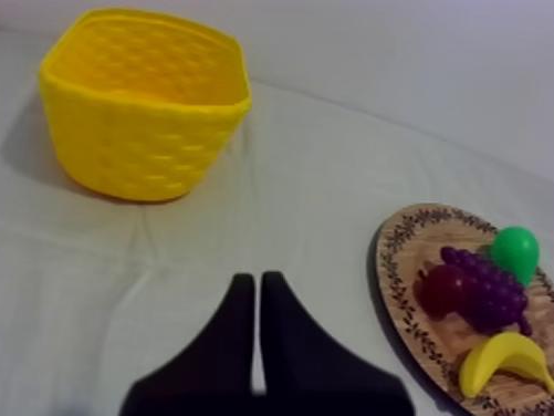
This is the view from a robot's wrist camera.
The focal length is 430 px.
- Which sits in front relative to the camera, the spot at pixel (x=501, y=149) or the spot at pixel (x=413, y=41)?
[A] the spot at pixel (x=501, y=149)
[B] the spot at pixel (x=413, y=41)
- [B] the spot at pixel (x=413, y=41)
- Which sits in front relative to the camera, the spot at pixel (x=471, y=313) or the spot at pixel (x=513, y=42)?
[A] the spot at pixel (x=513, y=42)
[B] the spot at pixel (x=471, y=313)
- [B] the spot at pixel (x=471, y=313)
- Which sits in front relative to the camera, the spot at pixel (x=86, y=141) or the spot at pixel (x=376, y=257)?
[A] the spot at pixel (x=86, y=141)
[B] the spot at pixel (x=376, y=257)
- [A] the spot at pixel (x=86, y=141)
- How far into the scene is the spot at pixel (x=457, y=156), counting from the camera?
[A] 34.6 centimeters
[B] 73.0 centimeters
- [B] 73.0 centimeters
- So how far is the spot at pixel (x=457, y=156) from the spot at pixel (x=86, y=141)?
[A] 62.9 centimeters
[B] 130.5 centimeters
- [A] 62.9 centimeters
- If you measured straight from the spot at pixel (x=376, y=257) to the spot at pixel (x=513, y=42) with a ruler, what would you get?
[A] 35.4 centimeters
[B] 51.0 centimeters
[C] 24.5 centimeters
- [B] 51.0 centimeters
